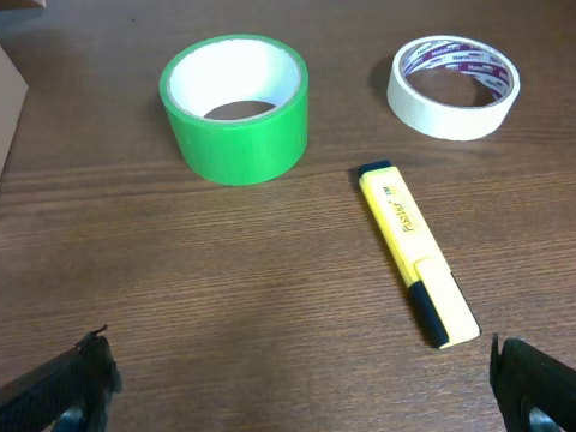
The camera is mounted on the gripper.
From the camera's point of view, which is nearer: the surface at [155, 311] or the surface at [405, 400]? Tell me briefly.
Going with the surface at [405, 400].

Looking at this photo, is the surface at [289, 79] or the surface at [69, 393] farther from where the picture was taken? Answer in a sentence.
That's the surface at [289, 79].

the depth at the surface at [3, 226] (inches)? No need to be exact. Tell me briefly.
About 10 inches.

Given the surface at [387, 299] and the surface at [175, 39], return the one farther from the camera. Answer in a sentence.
The surface at [175, 39] lies farther out.

